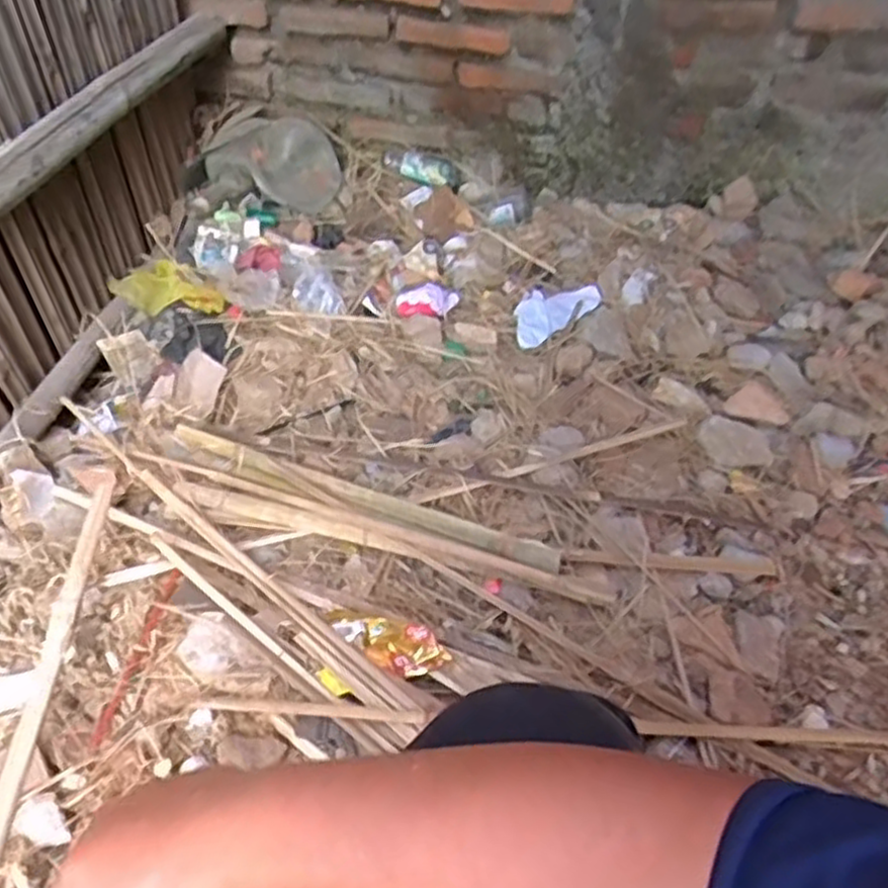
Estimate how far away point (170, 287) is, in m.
1.287
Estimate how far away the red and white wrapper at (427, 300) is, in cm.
128.7
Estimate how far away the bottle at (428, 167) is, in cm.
156.6
